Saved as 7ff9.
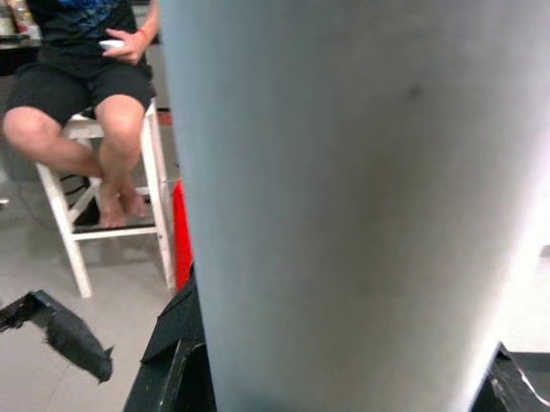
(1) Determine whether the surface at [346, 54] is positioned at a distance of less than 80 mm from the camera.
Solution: Yes.
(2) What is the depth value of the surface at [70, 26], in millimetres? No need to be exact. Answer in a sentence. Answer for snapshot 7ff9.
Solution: The camera is 1025 mm from the surface at [70, 26].
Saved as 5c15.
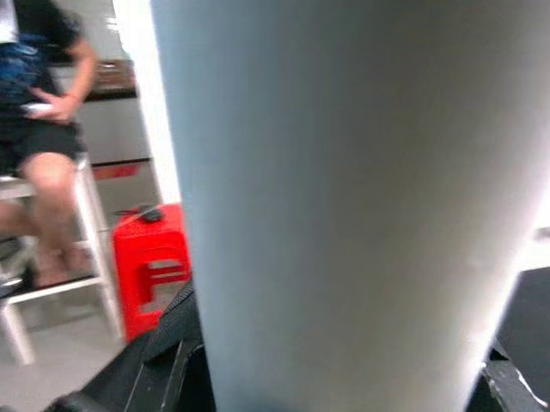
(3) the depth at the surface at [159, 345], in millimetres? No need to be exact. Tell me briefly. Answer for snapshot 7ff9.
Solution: Close to 66 mm.
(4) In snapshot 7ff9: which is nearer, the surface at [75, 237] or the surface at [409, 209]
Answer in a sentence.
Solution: The closer one is the surface at [409, 209].
